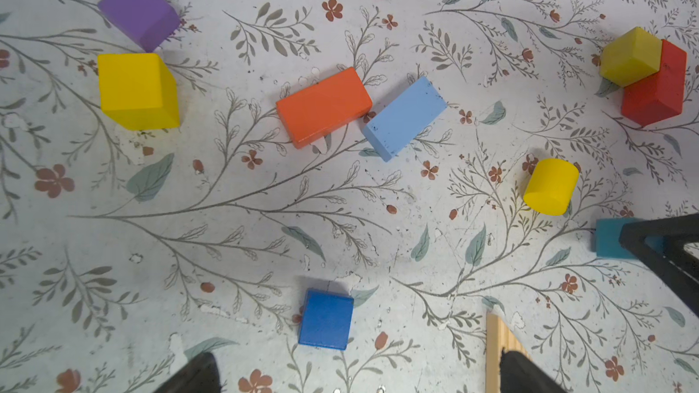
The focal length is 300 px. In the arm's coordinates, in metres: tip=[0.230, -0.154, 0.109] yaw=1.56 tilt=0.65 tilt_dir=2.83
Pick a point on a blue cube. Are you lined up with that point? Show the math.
Blue cube: pixel (326, 317)
Going straight down, the gripper lands at: (326, 311)
Gap right in the image ≈ 0.000 m
Gap up in the image ≈ -0.003 m
Image right, in the arm's axes = (cos(yaw), sin(yaw)) = (cos(1.56), sin(1.56)) = (0.011, 1.000)
Image up, in the arm's axes = (-sin(yaw), cos(yaw)) = (-1.000, 0.011)
Move = gap right * image right + gap up * image up = 0.000 * (0.011, 1.000) + (-0.003) * (-1.000, 0.011) = (0.003, 0.000) m
Target = tip + move = (0.230, -0.154) + (0.003, 0.000) = (0.233, -0.154) m
Distance to move = sqrt(0.003^2 + 0.000^2) = 0.003 m
Lined up (within 0.02 m)? 0.003 < 0.02, so yes
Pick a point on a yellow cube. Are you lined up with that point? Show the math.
Yellow cube: pixel (137, 84)
Going straight down, the gripper lands at: (326, 311)
Gap right in the image ≈ -0.106 m
Gap up in the image ≈ 0.119 m
Image right, in the arm's axes = (cos(yaw), sin(yaw)) = (cos(1.56), sin(1.56)) = (0.011, 1.000)
Image up, in the arm's axes = (-sin(yaw), cos(yaw)) = (-1.000, 0.011)
Move = gap right * image right + gap up * image up = -0.106 * (0.011, 1.000) + 0.119 * (-1.000, 0.011) = (-0.120, -0.105) m
Target = tip + move = (0.230, -0.154) + (-0.120, -0.105) = (0.110, -0.259) m
Distance to move = sqrt((-0.120)^2 + (-0.105)^2) = 0.159 m
Lined up (within 0.02 m)? 0.159 >= 0.02, so no
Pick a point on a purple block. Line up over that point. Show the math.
Purple block: pixel (134, 8)
Going straight down, the gripper lands at: (326, 311)
Gap right in the image ≈ -0.119 m
Gap up in the image ≈ 0.172 m
Image right, in the arm's axes = (cos(yaw), sin(yaw)) = (cos(1.56), sin(1.56)) = (0.011, 1.000)
Image up, in the arm's axes = (-sin(yaw), cos(yaw)) = (-1.000, 0.011)
Move = gap right * image right + gap up * image up = -0.119 * (0.011, 1.000) + 0.172 * (-1.000, 0.011) = (-0.173, -0.117) m
Target = tip + move = (0.230, -0.154) + (-0.173, -0.117) = (0.057, -0.271) m
Distance to move = sqrt((-0.173)^2 + (-0.117)^2) = 0.209 m
Already lined up (within 0.02 m)? 0.209 >= 0.02, so no
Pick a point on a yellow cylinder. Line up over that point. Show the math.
Yellow cylinder: pixel (554, 178)
Going straight down, the gripper lands at: (326, 311)
Gap right in the image ≈ 0.167 m
Gap up in the image ≈ 0.083 m
Image right, in the arm's axes = (cos(yaw), sin(yaw)) = (cos(1.56), sin(1.56)) = (0.011, 1.000)
Image up, in the arm's axes = (-sin(yaw), cos(yaw)) = (-1.000, 0.011)
Move = gap right * image right + gap up * image up = 0.167 * (0.011, 1.000) + 0.083 * (-1.000, 0.011) = (-0.081, 0.168) m
Target = tip + move = (0.230, -0.154) + (-0.081, 0.168) = (0.149, 0.014) m
Distance to move = sqrt((-0.081)^2 + 0.168^2) = 0.187 m
Already lined up (within 0.02 m)? 0.187 >= 0.02, so no
